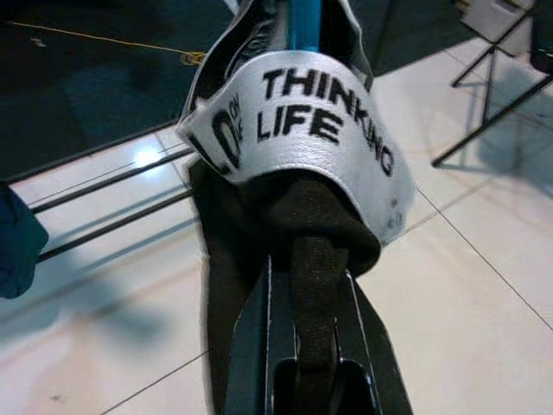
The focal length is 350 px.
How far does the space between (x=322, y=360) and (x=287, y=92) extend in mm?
65

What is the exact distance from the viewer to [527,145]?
1131 mm

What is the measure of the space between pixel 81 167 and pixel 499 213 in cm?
119.1

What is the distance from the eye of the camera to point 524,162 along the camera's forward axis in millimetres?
1096

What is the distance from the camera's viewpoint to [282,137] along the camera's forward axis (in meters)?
0.090

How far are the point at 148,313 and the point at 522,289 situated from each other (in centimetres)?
91.5

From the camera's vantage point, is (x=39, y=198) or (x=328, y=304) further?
(x=39, y=198)

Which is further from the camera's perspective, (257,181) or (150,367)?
(150,367)

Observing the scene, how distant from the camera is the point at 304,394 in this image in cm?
6.6

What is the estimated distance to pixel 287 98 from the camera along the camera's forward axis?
0.092m

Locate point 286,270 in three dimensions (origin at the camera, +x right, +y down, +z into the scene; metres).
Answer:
(0.002, 0.015, 0.084)

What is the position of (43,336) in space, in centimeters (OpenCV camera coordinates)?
(-51.7, 28.9, 76.9)

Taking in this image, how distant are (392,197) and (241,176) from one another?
47mm

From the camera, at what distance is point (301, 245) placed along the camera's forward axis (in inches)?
3.13

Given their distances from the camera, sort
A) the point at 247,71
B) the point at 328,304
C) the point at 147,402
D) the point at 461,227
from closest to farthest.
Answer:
the point at 328,304 → the point at 247,71 → the point at 147,402 → the point at 461,227

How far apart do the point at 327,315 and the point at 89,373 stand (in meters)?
0.842

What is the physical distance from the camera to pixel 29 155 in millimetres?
983

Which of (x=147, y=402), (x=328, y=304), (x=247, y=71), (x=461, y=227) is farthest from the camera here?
(x=461, y=227)

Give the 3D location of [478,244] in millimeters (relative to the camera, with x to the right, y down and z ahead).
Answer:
(533, 105, 942)

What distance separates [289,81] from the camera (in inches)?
3.66

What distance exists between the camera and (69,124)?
3.450ft

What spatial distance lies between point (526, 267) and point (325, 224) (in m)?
1.055
